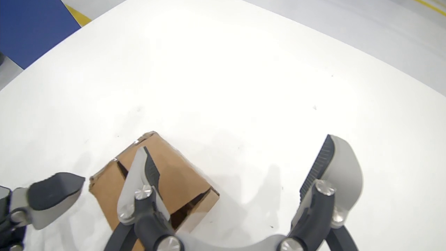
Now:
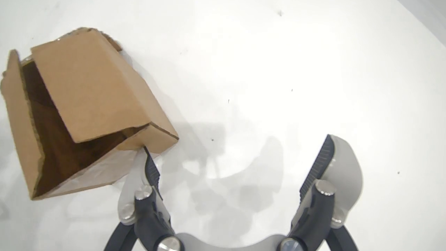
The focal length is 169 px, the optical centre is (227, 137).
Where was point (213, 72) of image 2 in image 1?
[265, 163]
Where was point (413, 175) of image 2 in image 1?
out of view
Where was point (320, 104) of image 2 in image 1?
[366, 186]
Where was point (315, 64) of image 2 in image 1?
[353, 148]
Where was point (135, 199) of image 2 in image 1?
on the gripper
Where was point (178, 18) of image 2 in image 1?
[232, 119]
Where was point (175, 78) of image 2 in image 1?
[234, 169]
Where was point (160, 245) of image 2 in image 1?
on the gripper
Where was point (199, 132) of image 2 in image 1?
[259, 219]
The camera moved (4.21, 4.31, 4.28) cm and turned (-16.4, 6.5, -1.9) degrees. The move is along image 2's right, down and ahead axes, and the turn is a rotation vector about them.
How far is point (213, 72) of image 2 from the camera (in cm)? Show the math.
Same point in image 1: (265, 163)
Lens distortion: small
With the camera's turn undone = (265, 163) rotated by (16.4, -6.5, 1.9) degrees = (245, 115)
Parallax in y = 115 - 72 = 43 px
Pixels from centre = 115 - 137 = -22 px
Depth = (focal length · move down - pixels from centre · move ahead) / parallax = (169 · 4.31 - (-22) · 4.28) / 43 = (728.39 - (-94.16)) / 43 = 822.55 / 43 = 19.1 cm
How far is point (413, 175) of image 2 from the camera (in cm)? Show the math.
Same point in image 1: out of view, so can't triangulate
Estimated depth ≈ 21.0 cm
